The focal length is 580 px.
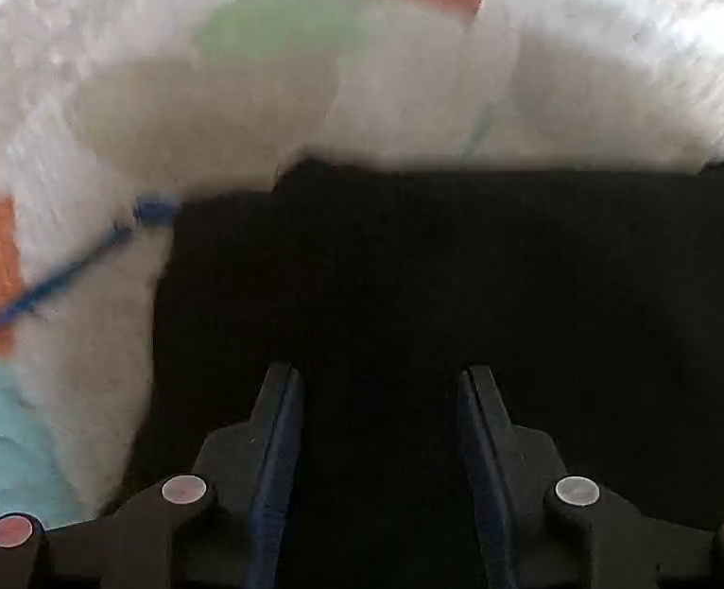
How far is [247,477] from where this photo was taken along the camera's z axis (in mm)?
84

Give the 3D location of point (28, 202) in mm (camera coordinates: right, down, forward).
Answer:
(-135, -34, 205)

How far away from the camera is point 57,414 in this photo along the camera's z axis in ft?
0.522

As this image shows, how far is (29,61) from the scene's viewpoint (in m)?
0.254

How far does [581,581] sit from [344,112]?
0.726 feet

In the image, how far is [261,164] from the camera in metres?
0.226

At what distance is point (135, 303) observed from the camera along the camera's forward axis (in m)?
0.186

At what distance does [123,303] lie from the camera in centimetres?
18.5

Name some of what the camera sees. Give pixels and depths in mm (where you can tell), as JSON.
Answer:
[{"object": "blue cord", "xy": [26, 297]}, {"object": "white bedspread", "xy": [159, 23], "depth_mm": 280}, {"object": "black pants", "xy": [573, 337]}]

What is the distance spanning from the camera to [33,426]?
155mm

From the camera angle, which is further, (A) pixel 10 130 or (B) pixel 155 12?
(B) pixel 155 12

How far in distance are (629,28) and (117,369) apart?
1.166 ft

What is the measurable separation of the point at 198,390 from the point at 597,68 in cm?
27.3

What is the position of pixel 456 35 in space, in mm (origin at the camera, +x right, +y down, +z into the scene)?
(52, -141, 294)

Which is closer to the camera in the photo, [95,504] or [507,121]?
[95,504]

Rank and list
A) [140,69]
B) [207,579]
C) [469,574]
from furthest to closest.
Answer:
[140,69] → [469,574] → [207,579]

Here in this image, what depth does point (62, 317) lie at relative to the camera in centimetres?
17.8

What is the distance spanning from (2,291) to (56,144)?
7.7 cm
